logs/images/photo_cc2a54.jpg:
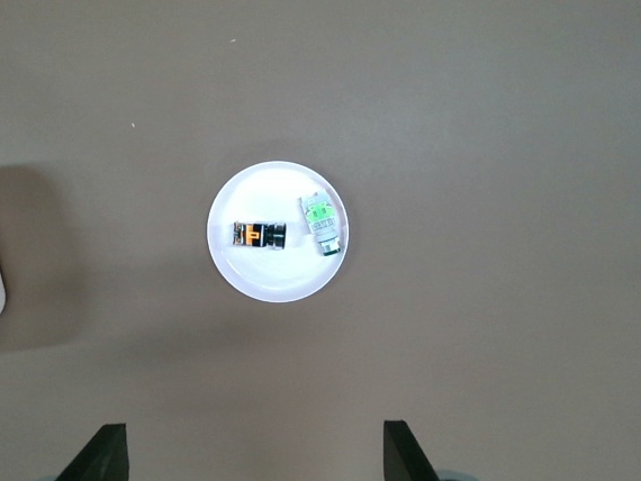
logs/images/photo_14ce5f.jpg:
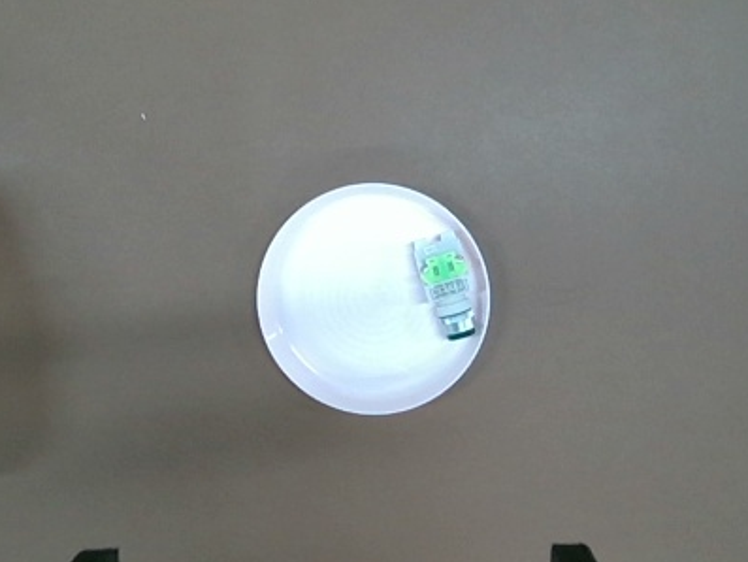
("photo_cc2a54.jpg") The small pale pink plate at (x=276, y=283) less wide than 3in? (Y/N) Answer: N
